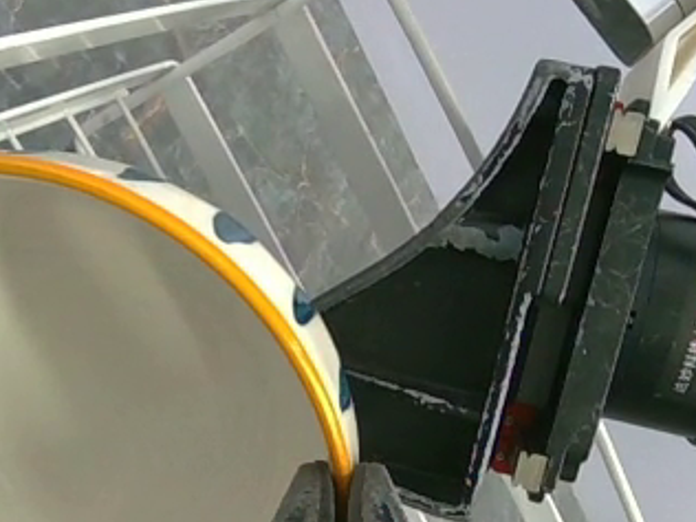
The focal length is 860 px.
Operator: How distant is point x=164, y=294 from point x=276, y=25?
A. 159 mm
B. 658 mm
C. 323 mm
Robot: A. 159 mm
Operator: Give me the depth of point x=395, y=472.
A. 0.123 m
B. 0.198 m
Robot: B. 0.198 m
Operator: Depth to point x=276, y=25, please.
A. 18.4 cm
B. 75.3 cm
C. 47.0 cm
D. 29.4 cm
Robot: D. 29.4 cm
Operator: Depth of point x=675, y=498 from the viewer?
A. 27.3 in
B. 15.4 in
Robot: A. 27.3 in
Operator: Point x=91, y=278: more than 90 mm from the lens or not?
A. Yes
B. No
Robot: A. Yes
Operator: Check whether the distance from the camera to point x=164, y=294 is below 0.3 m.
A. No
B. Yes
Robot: B. Yes
